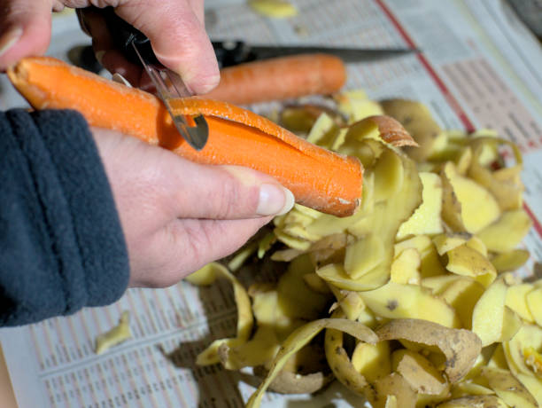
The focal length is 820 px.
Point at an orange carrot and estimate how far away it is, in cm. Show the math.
Position in the image: (223, 142)
Edges: (8, 70), (359, 187)
Size in pixels = √((359 − 8)² + (187 − 70)²) = 370 px
Physical size ≈ 17.8 cm
Distance from the camera = focal length × physical size ÷ size in pixels = 820 × 17.8 ÷ 370 = 39.4 cm
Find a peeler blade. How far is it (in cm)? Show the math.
Position in the image: (175, 90)
Edges: (133, 42), (204, 145)
Size in pixels = √((204 − 133)² + (145 − 42)²) = 125 px
Physical size ≈ 6.3 cm
Distance from the camera = focal length × physical size ÷ size in pixels = 820 × 6.3 ÷ 125 = 41.3 cm
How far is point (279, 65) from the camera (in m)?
0.64
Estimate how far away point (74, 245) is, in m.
0.35
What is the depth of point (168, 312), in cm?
53.1
